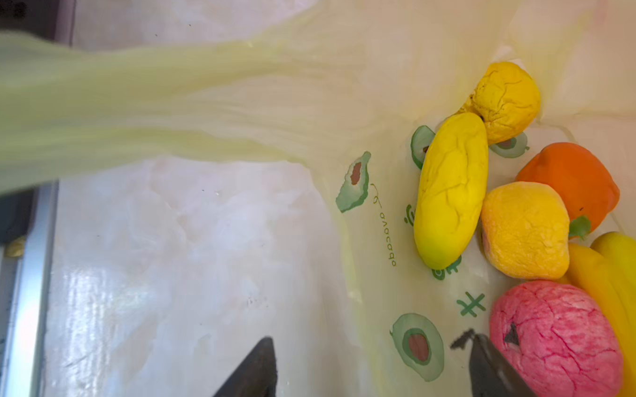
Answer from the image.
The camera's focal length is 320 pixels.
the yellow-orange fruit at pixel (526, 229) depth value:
7.6 inches
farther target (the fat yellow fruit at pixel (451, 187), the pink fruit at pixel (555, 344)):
the fat yellow fruit
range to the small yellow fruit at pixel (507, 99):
9.1 inches
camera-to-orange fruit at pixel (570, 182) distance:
8.4 inches
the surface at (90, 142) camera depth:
8.8 inches
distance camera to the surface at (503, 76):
9.2 inches
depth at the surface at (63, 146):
8.7 inches
